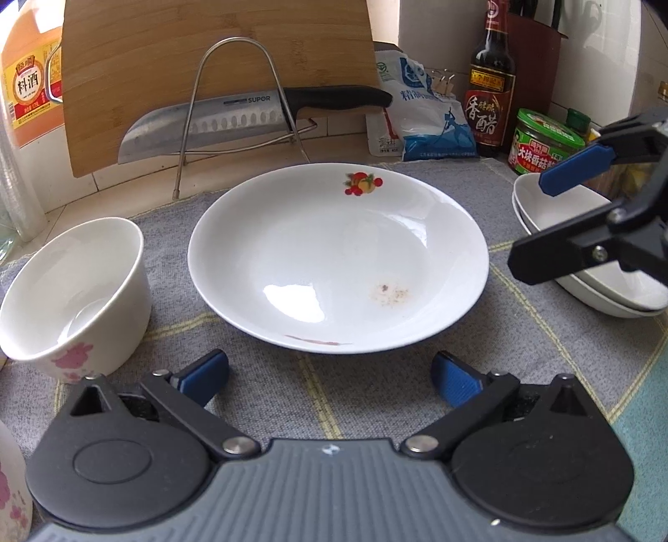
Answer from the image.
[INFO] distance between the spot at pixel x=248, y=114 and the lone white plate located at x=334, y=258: 18.2 cm
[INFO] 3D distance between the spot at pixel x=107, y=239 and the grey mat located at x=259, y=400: 13.9 cm
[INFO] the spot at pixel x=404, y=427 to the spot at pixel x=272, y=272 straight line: 12.0 cm
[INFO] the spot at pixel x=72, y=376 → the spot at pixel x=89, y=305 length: 7.5 cm
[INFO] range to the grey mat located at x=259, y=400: 13.8 cm
